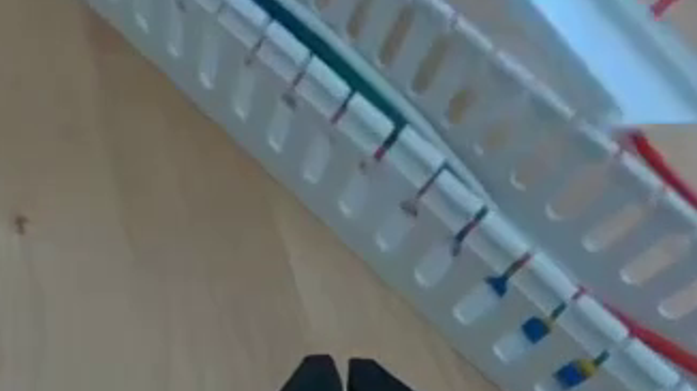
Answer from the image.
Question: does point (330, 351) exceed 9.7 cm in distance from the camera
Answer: Yes

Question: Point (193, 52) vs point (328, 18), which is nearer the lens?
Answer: It's point (193, 52).

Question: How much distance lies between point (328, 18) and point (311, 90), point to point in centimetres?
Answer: Around 6.7 cm.

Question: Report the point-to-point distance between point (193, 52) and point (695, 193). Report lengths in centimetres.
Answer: That's roughly 18.8 cm.

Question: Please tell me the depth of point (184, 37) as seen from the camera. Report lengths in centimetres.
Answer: It's 21.0 cm away.

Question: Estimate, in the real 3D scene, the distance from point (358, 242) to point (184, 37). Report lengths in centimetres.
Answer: I get 8.1 cm.

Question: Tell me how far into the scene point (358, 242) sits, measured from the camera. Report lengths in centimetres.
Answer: Close to 21.3 cm.

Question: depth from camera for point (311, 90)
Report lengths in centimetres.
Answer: 19.1 cm.

